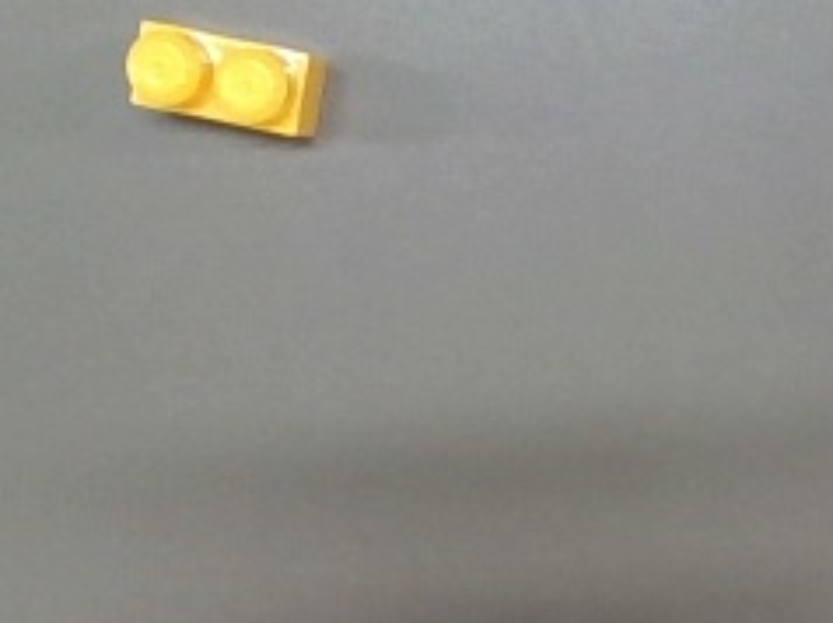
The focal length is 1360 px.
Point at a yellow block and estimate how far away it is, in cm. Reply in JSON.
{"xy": [204, 75], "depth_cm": 48.3}
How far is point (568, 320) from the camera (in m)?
0.552
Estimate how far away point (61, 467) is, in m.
0.561
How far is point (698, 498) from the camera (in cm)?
56.6
